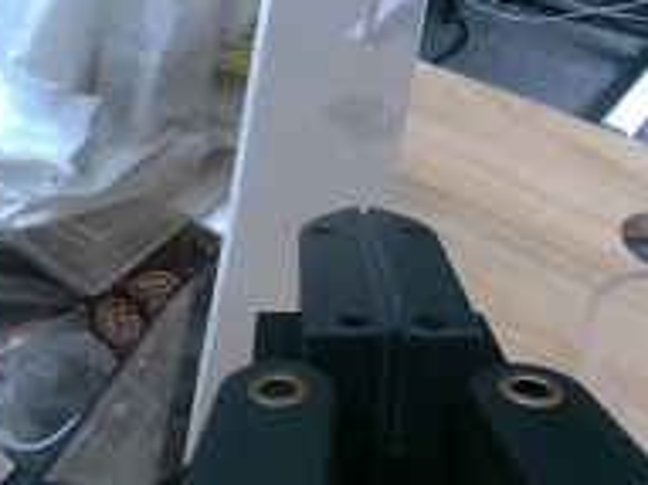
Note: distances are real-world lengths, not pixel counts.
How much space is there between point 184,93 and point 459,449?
10.0cm

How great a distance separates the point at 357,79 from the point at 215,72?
0.175 feet

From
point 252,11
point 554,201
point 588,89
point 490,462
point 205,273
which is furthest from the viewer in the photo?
point 588,89

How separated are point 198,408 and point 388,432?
13.2 centimetres

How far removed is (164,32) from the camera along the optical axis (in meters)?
0.138

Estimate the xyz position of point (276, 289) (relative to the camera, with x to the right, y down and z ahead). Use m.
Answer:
(-0.014, 0.014, 0.213)

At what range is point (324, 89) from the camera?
0.611 ft

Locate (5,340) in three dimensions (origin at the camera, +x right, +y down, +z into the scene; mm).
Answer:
(-88, 27, 199)

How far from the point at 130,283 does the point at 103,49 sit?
8.1cm

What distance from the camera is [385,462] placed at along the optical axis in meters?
0.083

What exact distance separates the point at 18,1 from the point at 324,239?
62mm

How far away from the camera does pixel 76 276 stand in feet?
0.492

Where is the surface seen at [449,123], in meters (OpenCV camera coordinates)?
(0.076, -0.072, 0.454)

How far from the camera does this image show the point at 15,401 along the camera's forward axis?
7.28 inches

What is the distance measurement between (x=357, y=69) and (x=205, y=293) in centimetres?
7.2

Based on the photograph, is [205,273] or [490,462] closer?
[490,462]

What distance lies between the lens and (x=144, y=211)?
0.533 feet

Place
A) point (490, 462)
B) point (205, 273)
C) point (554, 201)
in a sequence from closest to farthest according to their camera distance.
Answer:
point (490, 462) → point (205, 273) → point (554, 201)

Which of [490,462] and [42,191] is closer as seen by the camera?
[490,462]

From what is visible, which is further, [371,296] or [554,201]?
[554,201]

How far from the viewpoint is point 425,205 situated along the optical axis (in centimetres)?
39.4

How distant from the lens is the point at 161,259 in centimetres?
20.4

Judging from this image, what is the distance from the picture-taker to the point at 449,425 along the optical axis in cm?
8.2
